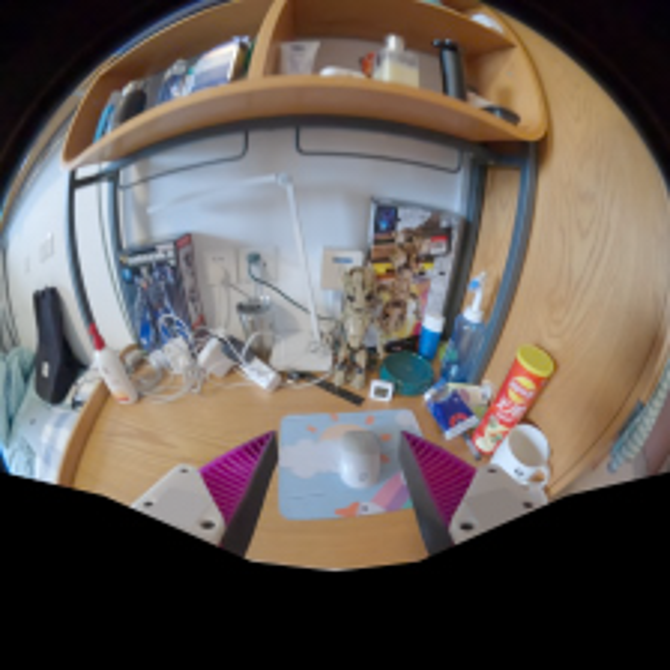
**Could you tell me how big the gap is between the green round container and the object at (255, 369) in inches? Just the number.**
8

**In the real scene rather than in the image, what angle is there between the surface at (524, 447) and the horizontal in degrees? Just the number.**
15

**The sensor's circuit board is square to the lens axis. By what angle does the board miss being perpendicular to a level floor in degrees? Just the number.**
33

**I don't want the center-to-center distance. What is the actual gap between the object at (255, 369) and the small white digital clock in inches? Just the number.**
7

